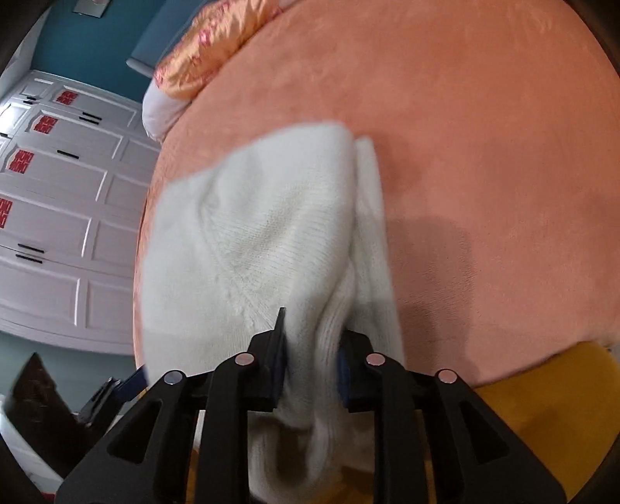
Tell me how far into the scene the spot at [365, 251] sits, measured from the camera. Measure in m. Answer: 0.125 m
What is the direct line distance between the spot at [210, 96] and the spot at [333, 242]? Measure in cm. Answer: 74.1 cm
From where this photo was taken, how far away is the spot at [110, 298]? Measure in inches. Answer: 39.6 in
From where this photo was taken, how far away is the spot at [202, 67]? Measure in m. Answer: 0.657 m
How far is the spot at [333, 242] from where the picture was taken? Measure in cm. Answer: 11.9 cm
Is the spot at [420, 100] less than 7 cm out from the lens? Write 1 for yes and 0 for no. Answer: 0
